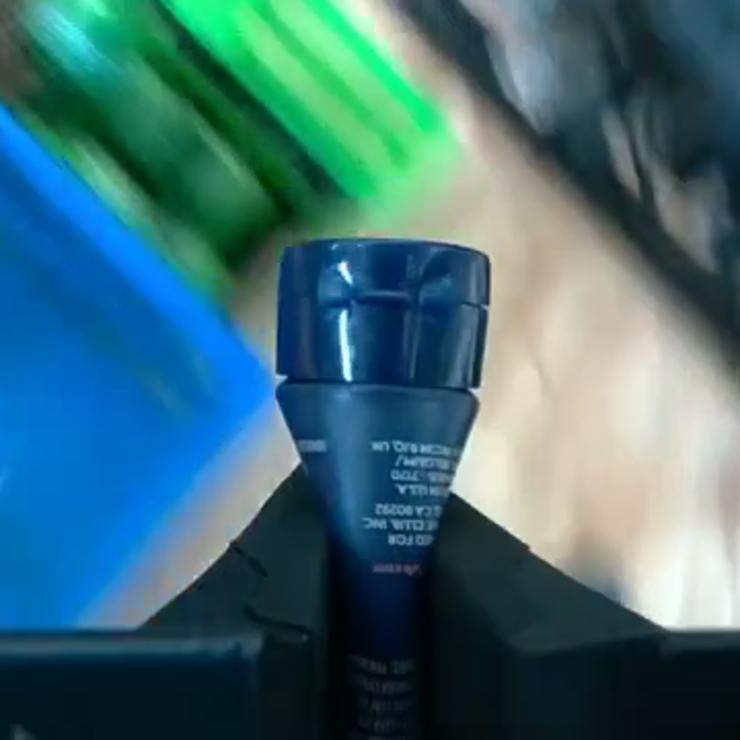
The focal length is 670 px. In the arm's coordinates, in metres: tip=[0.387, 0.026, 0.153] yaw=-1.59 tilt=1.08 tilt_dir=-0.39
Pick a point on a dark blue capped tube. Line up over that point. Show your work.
Dark blue capped tube: at (379, 412)
Where the gripper would land: (78, 653)
Offset right in the picture ≈ -0.021 m (measured in the arm's xy plane; from this camera angle, the point appears right of the landing spot)
Offset up in the picture ≈ -0.006 m (measured in the arm's xy plane; from this camera angle, the point appears above the landing spot)
Picture right, in the arm's axes = (cos(yaw), sin(yaw)) = (cos(-1.59), sin(-1.59)) = (-0.019, -1.000)
Picture up, in the arm's axes = (-sin(yaw), cos(yaw)) = (1.000, -0.019)
Move = offset right * picture right + offset up * picture up = -0.021 * (-0.019, -1.000) + (-0.006) * (1.000, -0.019) = (-0.006, 0.021) m
New position = tip + move = (0.387, 0.026) + (-0.006, 0.021) = (0.381, 0.047) m
Distance to move = sqrt((-0.006)^2 + 0.021^2) = 0.022 m
Lined up already (within 0.02 m)? 0.022 >= 0.02, so no
